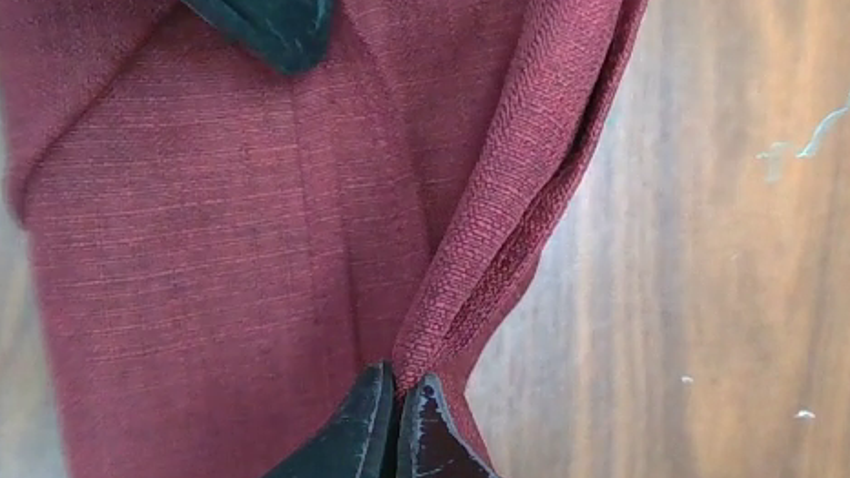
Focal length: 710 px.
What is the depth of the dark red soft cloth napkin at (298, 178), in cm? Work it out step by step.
Physical size ≈ 13.5 cm
Opposite edges: (13, 205), (591, 151)
Apparent size = √((591 - 13)² + (205 - 151)²) = 581 px
Depth = focal length · physical size / apparent size = 710 · 13.5 / 581 = 16.5 cm
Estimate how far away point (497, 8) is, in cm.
17.4
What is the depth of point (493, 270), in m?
0.151
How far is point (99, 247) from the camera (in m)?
0.168
